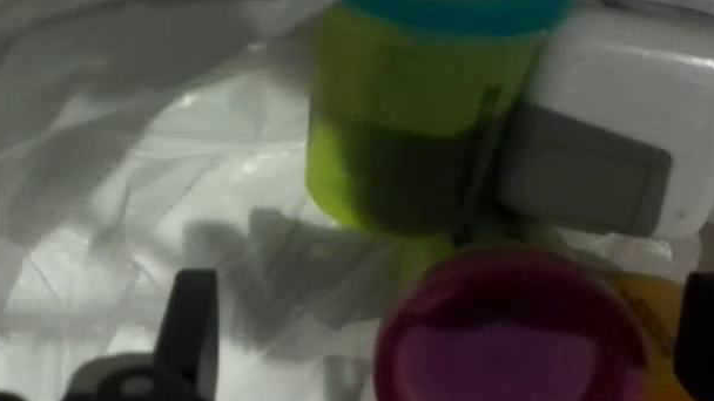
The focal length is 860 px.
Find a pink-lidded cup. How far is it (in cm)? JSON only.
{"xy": [506, 351], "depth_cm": 16.4}
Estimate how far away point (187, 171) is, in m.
0.203
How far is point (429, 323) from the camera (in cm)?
16.2
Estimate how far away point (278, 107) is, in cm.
19.1
